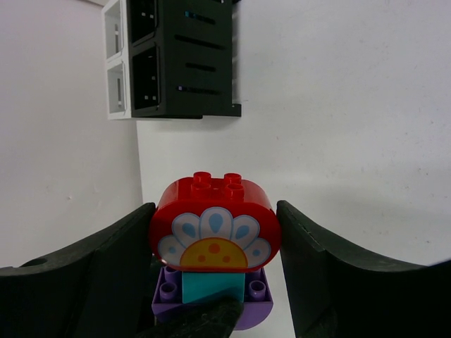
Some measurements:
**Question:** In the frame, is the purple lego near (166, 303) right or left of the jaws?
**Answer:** left

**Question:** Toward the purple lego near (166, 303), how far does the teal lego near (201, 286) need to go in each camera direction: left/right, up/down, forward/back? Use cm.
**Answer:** left: 1.8, down: 1.0 and forward: 0.4

